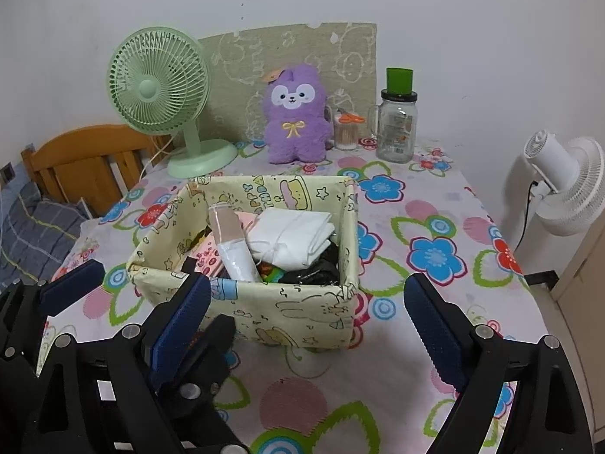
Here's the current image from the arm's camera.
Quick one: is the purple plush toy under 5.2 cm wide?
1. No 2. Yes
-> 1
What's the distance to the white cloth located at (288, 239) from the camera position?
1. 16.4 cm 2. 23.2 cm
-> 2
Of the purple plush toy and the green lid, which one is farther from the camera?
1. the purple plush toy 2. the green lid
-> 1
